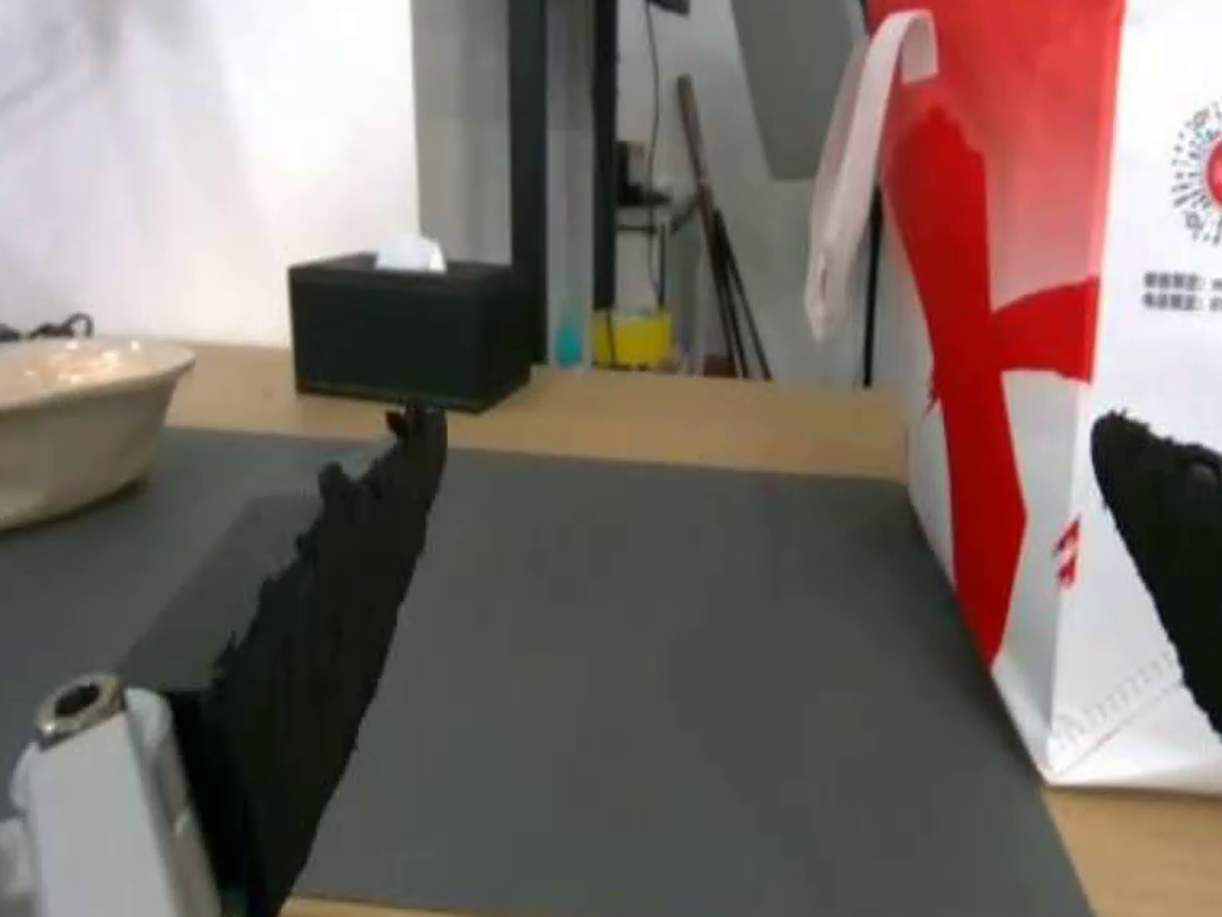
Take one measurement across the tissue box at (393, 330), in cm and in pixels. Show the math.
Physical span ≈ 22.4 cm
Edges: (291, 323), (529, 341)
Span in the image = √((529 - 291)² + (341 - 323)²) = 239 px
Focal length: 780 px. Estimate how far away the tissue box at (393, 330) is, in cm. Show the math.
Distance = focal length × physical span / span in the image = 780 × 22.4 / 239 = 73.1 cm
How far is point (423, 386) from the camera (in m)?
0.733
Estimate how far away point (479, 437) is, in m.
0.677
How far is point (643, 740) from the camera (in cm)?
36.0
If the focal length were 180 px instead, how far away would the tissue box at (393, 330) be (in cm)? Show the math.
Distance = focal length × physical span / span in the image = 180 × 22.4 / 239 = 16.9 cm
